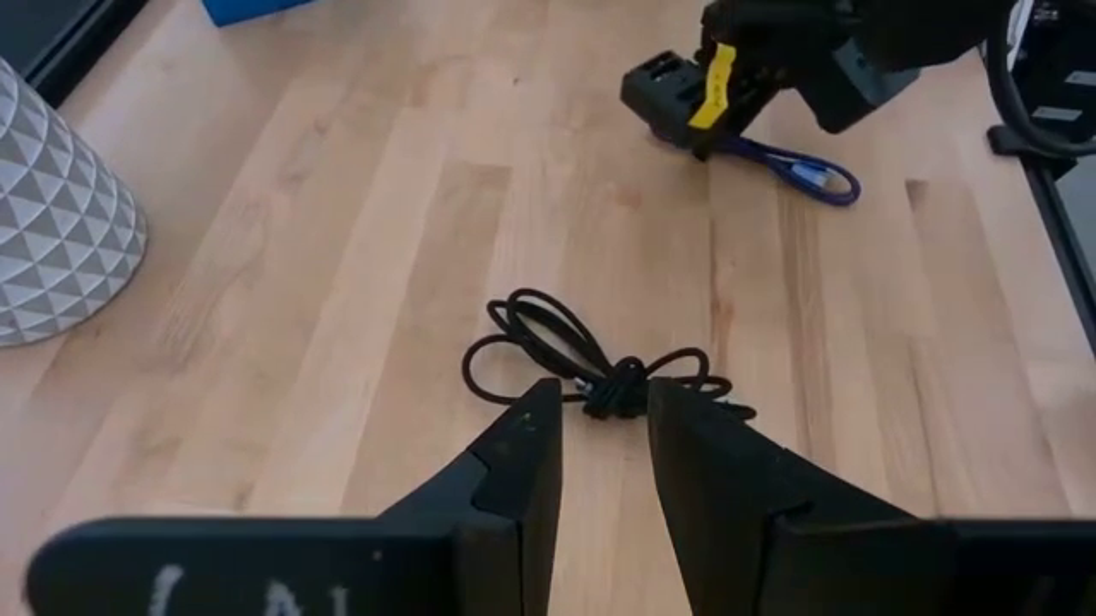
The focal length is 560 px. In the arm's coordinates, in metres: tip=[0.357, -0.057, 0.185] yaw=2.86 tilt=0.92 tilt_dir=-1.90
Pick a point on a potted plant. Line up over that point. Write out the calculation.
Potted plant: pixel (50, 204)
Where the gripper would land: (553, 562)
Error right in the image ≈ -0.263 m
Error up in the image ≈ 0.158 m
Image right, in the arm's axes = (cos(yaw), sin(yaw)) = (cos(2.86), sin(2.86)) = (-0.961, 0.278)
Image up, in the arm's axes = (-sin(yaw), cos(yaw)) = (-0.278, -0.961)
Move = error right * image right + error up * image up = -0.263 * (-0.961, 0.278) + 0.158 * (-0.278, -0.961) = (0.209, -0.225) m
Target = tip + move = (0.357, -0.057) + (0.209, -0.225) = (0.566, -0.282) m
Distance to move = sqrt(0.209^2 + (-0.225)^2) = 0.307 m
Lined up before moving (within 0.02 m)? 0.307 >= 0.02, so no
